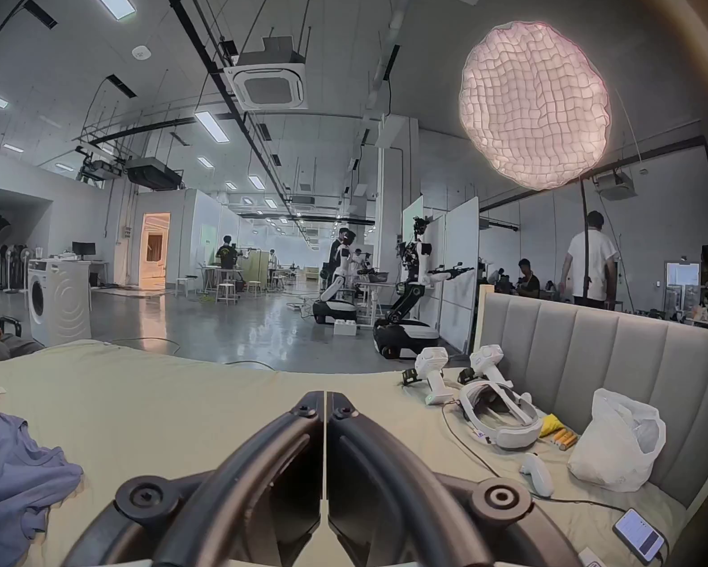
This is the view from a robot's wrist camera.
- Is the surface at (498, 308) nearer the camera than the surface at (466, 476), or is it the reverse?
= surface at (466, 476)
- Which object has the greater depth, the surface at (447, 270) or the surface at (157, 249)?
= surface at (157, 249)
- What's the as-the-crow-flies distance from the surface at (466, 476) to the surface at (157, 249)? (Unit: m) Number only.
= 7.90
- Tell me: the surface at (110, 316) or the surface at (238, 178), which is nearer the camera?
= surface at (110, 316)
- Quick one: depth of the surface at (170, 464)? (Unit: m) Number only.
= 0.33
